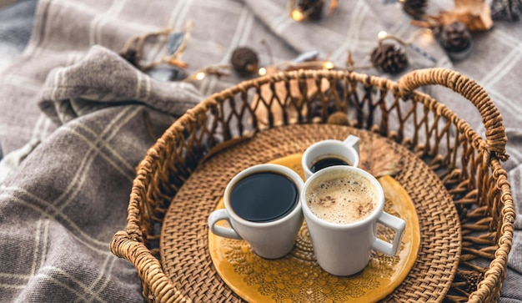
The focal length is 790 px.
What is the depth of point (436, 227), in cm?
83.6
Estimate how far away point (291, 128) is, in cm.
95.4
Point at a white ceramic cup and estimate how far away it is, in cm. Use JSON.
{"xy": [352, 234], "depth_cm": 75.2}
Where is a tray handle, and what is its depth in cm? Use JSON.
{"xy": [470, 95], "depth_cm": 78.7}
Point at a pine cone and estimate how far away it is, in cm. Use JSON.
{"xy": [389, 58], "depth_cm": 103.8}
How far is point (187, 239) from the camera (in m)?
0.853
